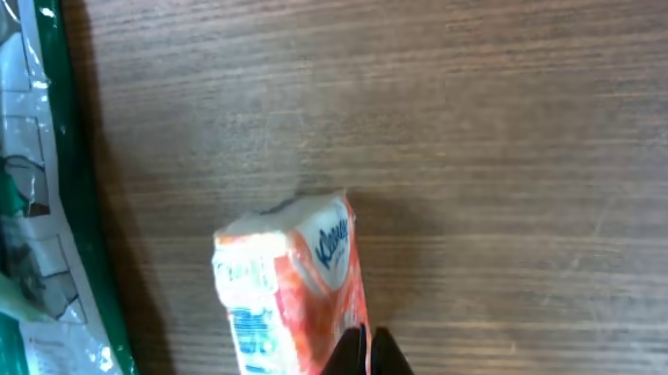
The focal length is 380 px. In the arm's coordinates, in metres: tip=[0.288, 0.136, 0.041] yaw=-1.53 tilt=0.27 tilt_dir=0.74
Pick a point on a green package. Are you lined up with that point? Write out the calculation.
Green package: at (67, 369)
Going straight down, the gripper lands at: (391, 268)
Gap right in the image ≈ -0.146 m
Gap up in the image ≈ -0.055 m
Image right, in the arm's axes = (cos(yaw), sin(yaw)) = (cos(-1.53), sin(-1.53)) = (0.041, -0.999)
Image up, in the arm's axes = (-sin(yaw), cos(yaw)) = (0.999, 0.041)
Move = gap right × image right + gap up × image up = -0.146 × (0.041, -0.999) + (-0.055) × (0.999, 0.041) = (-0.061, 0.144) m
Target = tip + move = (0.288, 0.136) + (-0.061, 0.144) = (0.227, 0.280) m
Distance to move = √((-0.061)² + 0.144²) = 0.156 m
Lined up (within 0.02 m)? 0.156 ≥ 0.02, so no
